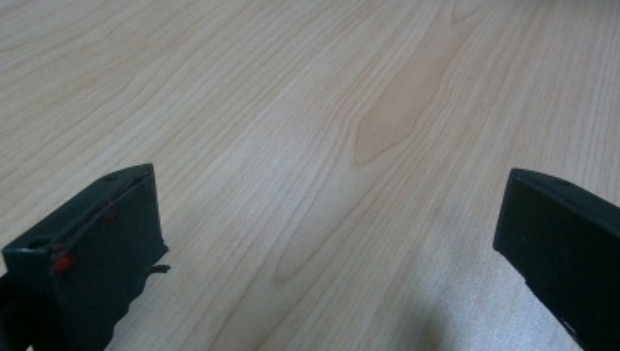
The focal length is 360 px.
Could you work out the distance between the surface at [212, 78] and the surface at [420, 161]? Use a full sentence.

The straight-line distance between the surface at [212, 78] and the surface at [420, 161] is 11.4 cm.

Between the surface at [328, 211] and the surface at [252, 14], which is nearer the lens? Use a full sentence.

Out of the surface at [252, 14] and the surface at [328, 211], closest to the camera is the surface at [328, 211].

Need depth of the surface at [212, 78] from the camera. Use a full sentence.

Seen from the camera, the surface at [212, 78] lies at a depth of 18.9 cm.

